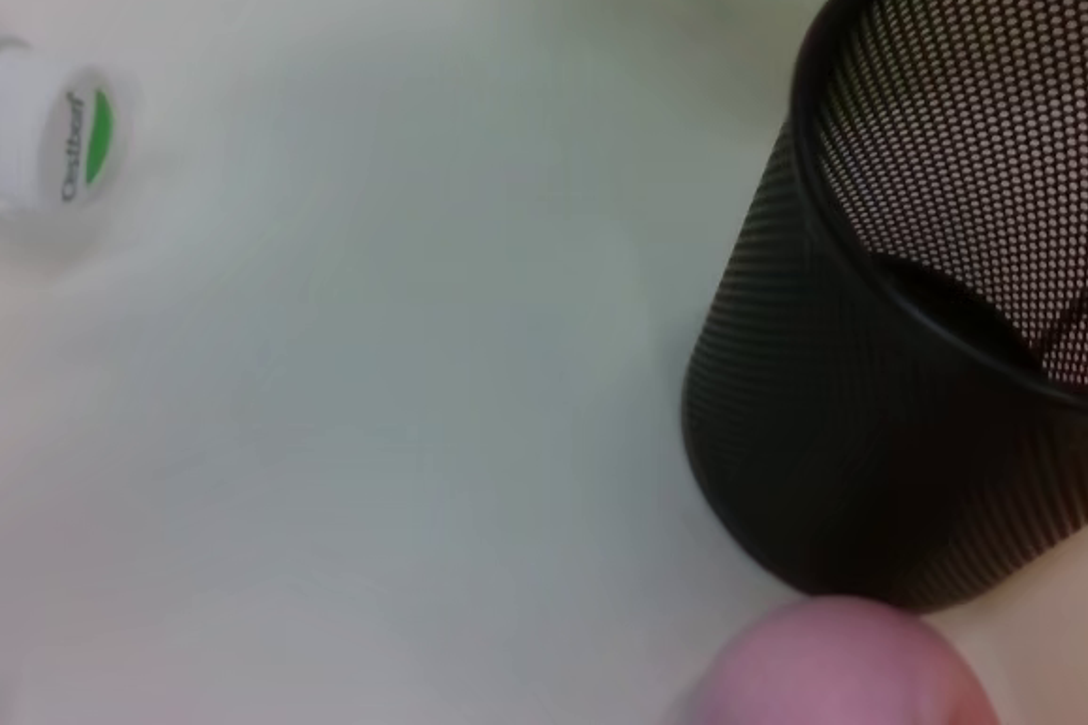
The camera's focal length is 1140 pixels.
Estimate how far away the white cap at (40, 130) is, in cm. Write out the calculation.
True size ≈ 3.1 cm
Opposite edges: (19, 206), (61, 61)
Apparent size = √((61 − 19)² + (206 − 61)²) = 151 px
Distance from the camera = focal length × true size ÷ apparent size = 1140 × 3.1 ÷ 151 = 23.4 cm
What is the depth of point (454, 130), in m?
0.283
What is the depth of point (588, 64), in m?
0.296
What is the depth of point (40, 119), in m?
0.225
